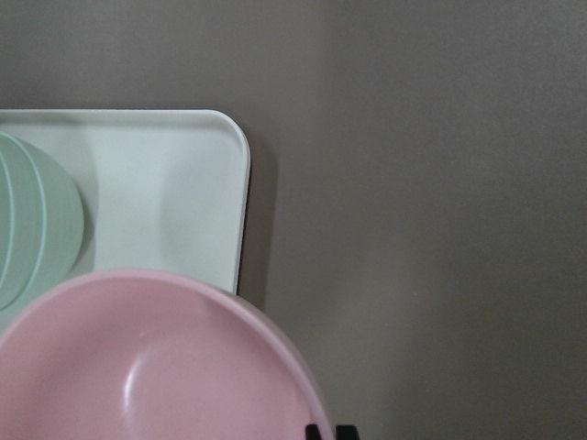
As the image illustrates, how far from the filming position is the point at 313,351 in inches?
10.43

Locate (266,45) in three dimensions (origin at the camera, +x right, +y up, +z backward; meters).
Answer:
(-0.019, 0.117, -0.286)

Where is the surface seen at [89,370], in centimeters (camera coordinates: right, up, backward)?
(-9.3, -6.9, -19.3)

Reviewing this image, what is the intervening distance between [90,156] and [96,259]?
84mm

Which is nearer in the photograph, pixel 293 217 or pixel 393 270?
pixel 393 270

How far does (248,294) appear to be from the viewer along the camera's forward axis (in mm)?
285

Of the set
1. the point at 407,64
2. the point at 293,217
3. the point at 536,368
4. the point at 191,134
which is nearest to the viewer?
the point at 536,368

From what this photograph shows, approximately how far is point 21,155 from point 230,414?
0.226 meters

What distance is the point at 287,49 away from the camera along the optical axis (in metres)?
0.280

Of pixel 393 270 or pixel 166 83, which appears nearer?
pixel 393 270

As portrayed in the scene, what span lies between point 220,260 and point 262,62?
138 mm

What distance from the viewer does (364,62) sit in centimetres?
25.9

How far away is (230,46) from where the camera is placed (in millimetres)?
297

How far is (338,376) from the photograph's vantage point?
0.258m

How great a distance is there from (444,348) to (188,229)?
185 mm

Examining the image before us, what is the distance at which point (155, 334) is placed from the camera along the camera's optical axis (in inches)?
7.62

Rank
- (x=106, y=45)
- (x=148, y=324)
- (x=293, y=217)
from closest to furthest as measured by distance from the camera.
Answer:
1. (x=148, y=324)
2. (x=293, y=217)
3. (x=106, y=45)

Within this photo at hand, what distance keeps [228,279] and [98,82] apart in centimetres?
20.1

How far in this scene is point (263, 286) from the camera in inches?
11.05

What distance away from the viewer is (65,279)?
0.349 metres

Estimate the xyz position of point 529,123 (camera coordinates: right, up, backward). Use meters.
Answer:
(0.124, 0.050, -0.223)

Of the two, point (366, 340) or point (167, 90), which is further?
point (167, 90)

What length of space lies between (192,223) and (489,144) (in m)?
0.198
